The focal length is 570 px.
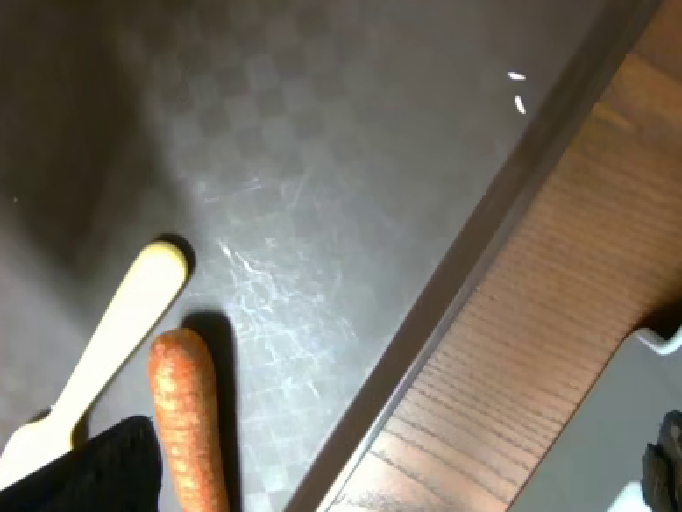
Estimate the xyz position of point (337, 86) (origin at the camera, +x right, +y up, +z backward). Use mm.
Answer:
(-1, 67, -225)

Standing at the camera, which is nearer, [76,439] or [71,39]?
[71,39]

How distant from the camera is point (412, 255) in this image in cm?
23.3

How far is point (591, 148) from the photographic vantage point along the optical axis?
0.693 ft

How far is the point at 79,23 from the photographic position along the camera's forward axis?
243 mm

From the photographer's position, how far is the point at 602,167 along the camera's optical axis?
212mm

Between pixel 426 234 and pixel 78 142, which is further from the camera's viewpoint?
pixel 78 142

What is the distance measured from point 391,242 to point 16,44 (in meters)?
0.18

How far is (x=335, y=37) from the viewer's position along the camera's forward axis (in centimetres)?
22.2

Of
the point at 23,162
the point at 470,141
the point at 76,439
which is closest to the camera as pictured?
the point at 470,141

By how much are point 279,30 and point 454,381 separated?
161 mm

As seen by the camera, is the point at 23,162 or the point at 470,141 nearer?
the point at 470,141

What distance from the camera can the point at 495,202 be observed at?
0.722ft

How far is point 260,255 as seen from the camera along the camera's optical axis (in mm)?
247

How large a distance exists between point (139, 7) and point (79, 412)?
17.9 centimetres

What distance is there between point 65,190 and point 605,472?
247 mm

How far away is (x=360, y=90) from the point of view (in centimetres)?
22.4

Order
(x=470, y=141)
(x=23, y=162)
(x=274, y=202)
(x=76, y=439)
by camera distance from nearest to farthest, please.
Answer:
(x=470, y=141) → (x=274, y=202) → (x=23, y=162) → (x=76, y=439)

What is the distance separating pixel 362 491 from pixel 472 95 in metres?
0.18

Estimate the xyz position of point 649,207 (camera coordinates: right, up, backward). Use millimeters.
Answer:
(121, 19, -211)

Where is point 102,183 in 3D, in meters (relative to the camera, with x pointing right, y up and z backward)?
(-0.102, 0.031, -0.256)

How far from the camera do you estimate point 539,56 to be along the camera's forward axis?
8.12 inches

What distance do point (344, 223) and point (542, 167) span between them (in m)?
0.08
